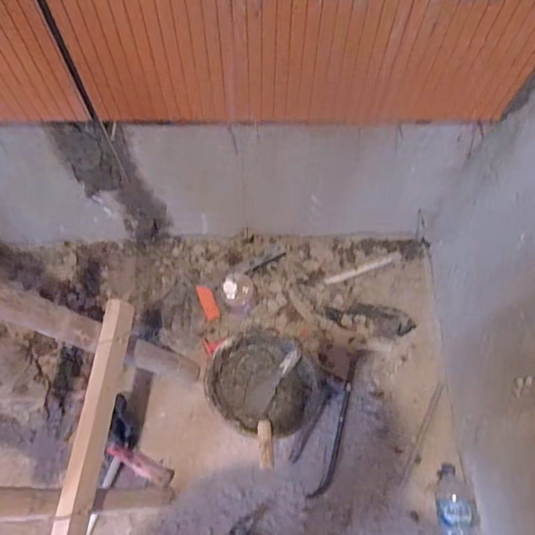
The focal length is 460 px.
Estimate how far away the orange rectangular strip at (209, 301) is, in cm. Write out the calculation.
Edge pixels: (201, 285), (215, 320)
True size ≈ 11.6 cm
Size in the image = √((215 − 201)² + (320 − 285)²) = 38 px
Distance from the camera = focal length × true size ÷ size in the image = 460 × 11.6 ÷ 38 = 140.4 cm
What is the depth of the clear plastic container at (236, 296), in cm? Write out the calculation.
Edge pixels: (239, 272), (239, 314)
True size ≈ 12.6 cm
Size in the image = 314 − 272 = 42 px
Distance from the camera = focal length × true size ÷ size in the image = 460 × 12.6 ÷ 42 = 138.0 cm
